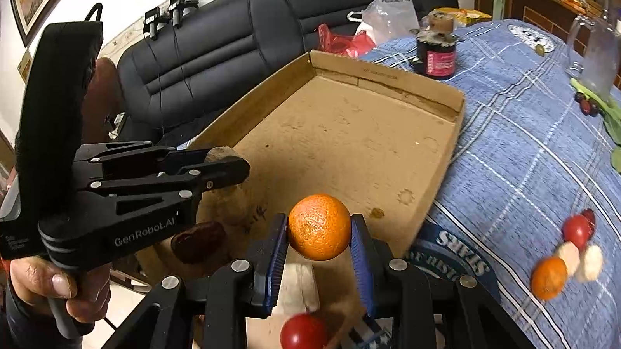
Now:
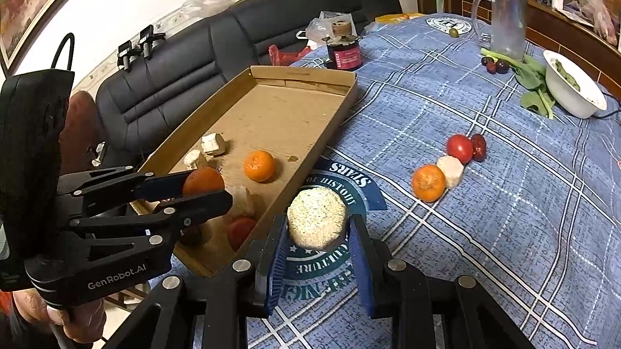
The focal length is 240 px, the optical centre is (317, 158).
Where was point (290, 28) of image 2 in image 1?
[340, 7]
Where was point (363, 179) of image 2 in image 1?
[480, 265]
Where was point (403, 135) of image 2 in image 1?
[520, 196]
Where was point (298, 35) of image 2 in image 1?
[349, 16]
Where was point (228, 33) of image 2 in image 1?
[270, 6]
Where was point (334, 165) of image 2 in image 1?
[443, 235]
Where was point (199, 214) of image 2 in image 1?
moved
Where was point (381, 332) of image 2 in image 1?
out of view
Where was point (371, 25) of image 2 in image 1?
[429, 16]
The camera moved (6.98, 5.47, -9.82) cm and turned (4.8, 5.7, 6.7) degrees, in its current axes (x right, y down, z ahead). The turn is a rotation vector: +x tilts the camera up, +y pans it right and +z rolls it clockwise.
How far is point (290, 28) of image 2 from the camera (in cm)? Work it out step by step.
Same point in image 1: (340, 7)
Lens distortion: too large to triangulate
Depth by eye ≈ 105.0 cm
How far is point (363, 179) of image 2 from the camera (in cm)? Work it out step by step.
Same point in image 1: (480, 265)
Lens distortion: too large to triangulate
Depth by eye ≈ 23.5 cm
